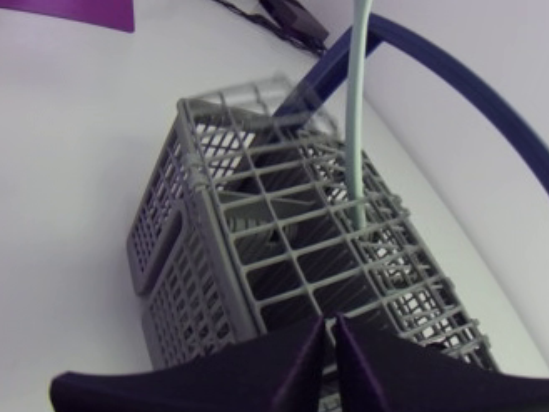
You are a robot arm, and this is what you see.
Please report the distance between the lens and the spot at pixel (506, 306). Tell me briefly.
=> 52.9 cm from the camera.
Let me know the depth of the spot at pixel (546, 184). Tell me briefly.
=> About 10.3 cm.
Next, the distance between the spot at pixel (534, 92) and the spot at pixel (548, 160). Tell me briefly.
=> The distance is about 60.1 cm.
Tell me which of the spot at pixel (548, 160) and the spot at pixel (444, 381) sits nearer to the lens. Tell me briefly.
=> The closer one is the spot at pixel (444, 381).
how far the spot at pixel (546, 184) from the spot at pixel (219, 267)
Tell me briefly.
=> I'd say 12.0 cm.
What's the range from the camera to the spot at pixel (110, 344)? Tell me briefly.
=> 20.2 cm.
